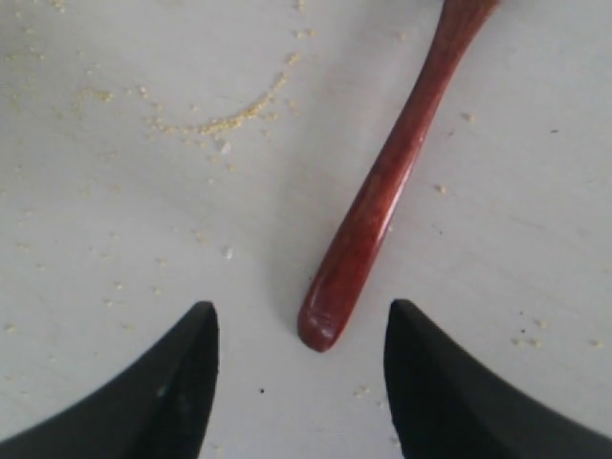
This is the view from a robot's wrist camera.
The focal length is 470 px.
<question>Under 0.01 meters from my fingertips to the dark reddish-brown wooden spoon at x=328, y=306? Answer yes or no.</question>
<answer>No.</answer>
